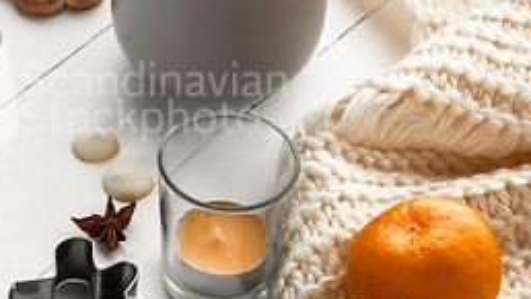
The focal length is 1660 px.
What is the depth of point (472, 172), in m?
0.677
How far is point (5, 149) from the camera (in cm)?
71.2
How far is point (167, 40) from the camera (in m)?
0.689
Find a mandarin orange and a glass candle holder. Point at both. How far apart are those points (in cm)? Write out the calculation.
Mandarin orange: pixel (427, 262), depth ≈ 60.5 cm
Glass candle holder: pixel (225, 211), depth ≈ 61.1 cm
Offset across the image ≈ 7.5 cm
Depth offset = 61.1 - 60.5 = 0.6 cm
Total distance = √(offset across the image² + depth offset²) = √(7.5² + 0.6²) = 7.5 cm
